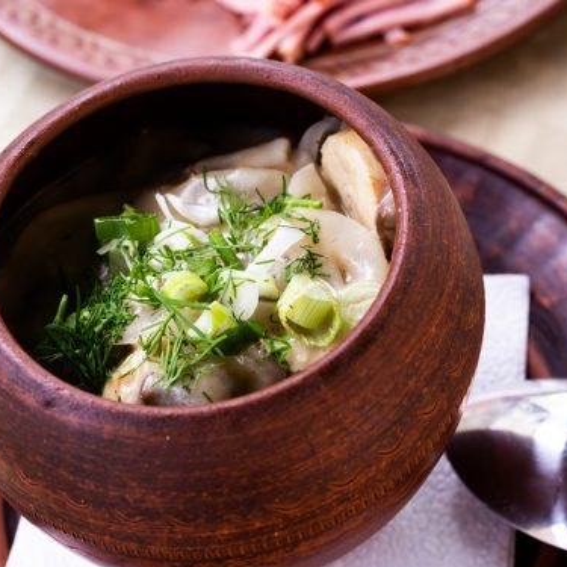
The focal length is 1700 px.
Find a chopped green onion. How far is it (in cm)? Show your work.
Position in the image: (310, 310)
Endpoints: (292, 278), (328, 343)
Span in the image = √((328 − 292)² + (343 − 278)²) = 74 px
Physical span ≈ 1.6 cm
Distance from the camera = focal length × physical span / span in the image = 1700 × 1.6 / 74 = 36.8 cm
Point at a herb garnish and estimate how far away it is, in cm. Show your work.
Position in the image: (188, 271)
Endpoints: (43, 362), (321, 204)
Span in the image = √((321 − 43)² + (362 − 204)²) = 320 px
Physical span ≈ 7.4 cm
Distance from the camera = focal length × physical span / span in the image = 1700 × 7.4 / 320 = 39.3 cm
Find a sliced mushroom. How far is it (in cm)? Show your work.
Position in the image: (359, 182)
Endpoints: (333, 135), (390, 242)
Span in the image = √((390 − 333)² + (242 − 135)²) = 121 px
Physical span ≈ 2.8 cm
Distance from the camera = focal length × physical span / span in the image = 1700 × 2.8 / 121 = 39.3 cm
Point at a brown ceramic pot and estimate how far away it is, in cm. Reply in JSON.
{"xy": [226, 449], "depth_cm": 35.0}
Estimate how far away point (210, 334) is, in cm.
37.2
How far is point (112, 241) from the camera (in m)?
0.406
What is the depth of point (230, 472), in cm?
35.3
